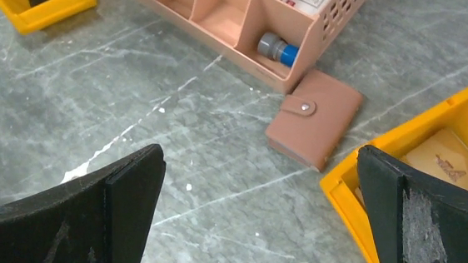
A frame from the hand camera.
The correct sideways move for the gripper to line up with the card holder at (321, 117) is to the right.
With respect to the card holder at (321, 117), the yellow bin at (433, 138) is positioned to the right in the frame.
